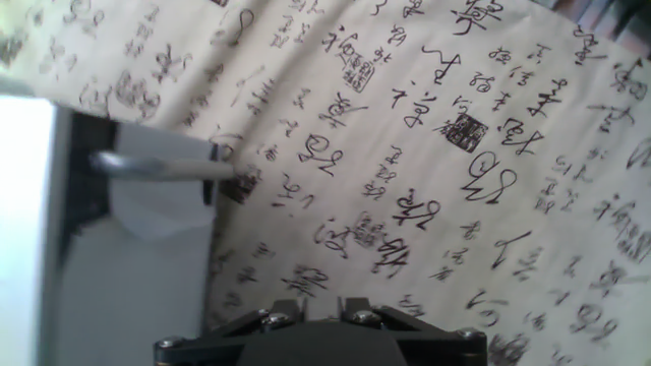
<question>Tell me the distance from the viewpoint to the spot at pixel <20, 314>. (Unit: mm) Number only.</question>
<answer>215</answer>
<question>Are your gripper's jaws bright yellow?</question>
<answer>No, they are black.</answer>
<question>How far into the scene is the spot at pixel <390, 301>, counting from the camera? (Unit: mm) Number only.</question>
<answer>456</answer>
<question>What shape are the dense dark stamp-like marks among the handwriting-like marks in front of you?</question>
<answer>Roughly square</answer>
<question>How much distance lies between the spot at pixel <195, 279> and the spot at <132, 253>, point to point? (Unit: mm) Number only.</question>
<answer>121</answer>
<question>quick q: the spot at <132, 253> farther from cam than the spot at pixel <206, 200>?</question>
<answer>No.</answer>
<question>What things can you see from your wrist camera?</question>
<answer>A pale sheet with dark script, a white and grey boxy object, a pale stick-like object, and a black gripper</answer>
